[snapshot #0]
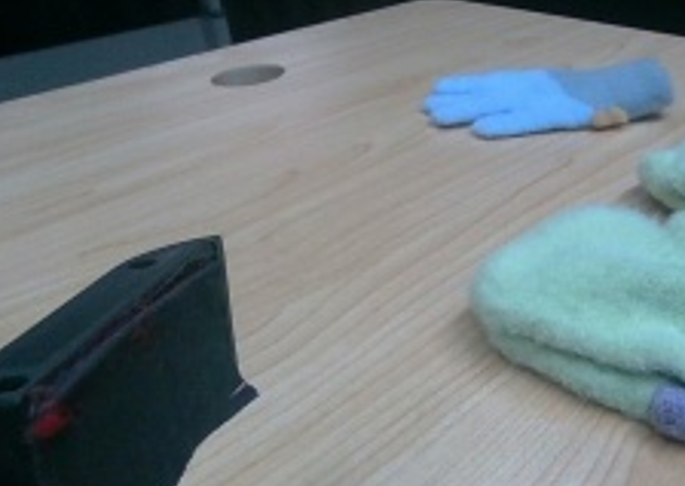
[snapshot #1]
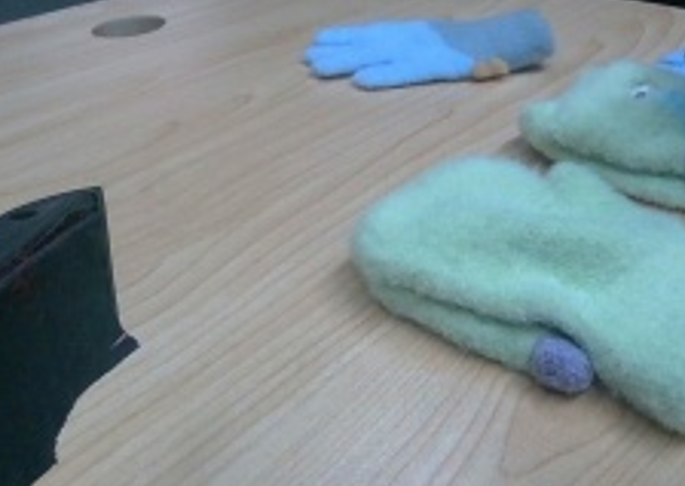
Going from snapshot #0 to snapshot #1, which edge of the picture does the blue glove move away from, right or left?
right

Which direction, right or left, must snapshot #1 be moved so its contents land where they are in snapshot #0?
right

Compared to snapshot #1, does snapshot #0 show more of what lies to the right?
no

